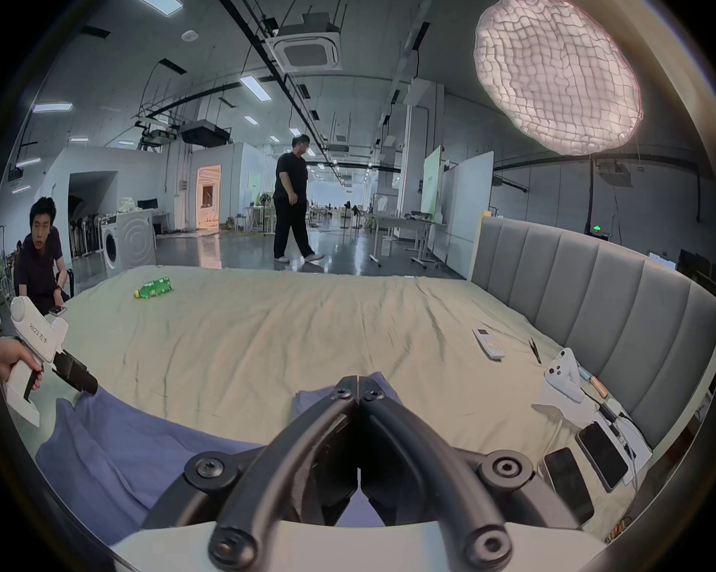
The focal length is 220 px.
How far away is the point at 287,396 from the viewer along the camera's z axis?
0.317m

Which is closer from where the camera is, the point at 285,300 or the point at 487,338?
the point at 487,338

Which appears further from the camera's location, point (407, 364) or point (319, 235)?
point (319, 235)

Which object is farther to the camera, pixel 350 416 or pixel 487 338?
pixel 487 338

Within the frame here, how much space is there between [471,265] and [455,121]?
6.997 m

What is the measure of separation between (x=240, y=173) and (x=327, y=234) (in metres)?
3.583

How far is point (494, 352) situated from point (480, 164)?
2857 millimetres

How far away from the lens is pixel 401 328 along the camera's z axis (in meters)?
0.566

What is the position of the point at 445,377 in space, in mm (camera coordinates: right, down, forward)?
(176, 185, 386)

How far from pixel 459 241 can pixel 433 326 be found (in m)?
2.834

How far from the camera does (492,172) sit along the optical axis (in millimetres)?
2011

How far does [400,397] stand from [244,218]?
6.629 m

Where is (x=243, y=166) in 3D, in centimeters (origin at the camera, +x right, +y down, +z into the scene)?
(-368.7, -383.2, 560.1)

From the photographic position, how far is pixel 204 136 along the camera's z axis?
4.397 metres

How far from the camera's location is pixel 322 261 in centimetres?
324.0

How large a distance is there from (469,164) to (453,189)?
631 millimetres

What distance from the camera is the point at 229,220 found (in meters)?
5.882

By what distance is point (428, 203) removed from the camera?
374.0 cm

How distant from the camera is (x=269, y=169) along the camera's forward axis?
661.8 centimetres

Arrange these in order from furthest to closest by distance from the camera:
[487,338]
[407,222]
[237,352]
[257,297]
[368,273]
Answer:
1. [407,222]
2. [368,273]
3. [257,297]
4. [487,338]
5. [237,352]

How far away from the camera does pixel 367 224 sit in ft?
22.257

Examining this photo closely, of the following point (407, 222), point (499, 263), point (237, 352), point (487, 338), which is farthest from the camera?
point (407, 222)

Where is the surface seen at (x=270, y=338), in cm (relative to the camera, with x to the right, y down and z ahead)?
(-20.5, 12.1, 46.8)
